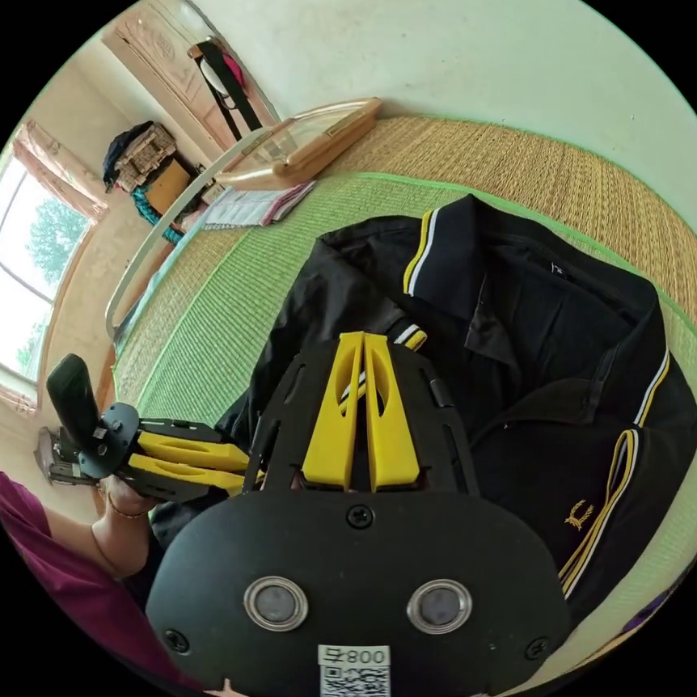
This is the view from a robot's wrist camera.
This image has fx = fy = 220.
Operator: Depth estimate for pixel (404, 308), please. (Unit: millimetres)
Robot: 205 millimetres
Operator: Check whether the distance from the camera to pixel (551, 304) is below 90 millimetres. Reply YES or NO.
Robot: NO
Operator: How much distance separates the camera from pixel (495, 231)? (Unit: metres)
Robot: 0.178 metres
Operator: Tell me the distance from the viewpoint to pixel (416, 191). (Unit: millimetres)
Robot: 255 millimetres
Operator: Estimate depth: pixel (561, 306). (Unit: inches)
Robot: 5.7 inches
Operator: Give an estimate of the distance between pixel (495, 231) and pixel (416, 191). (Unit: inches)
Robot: 5.4 inches
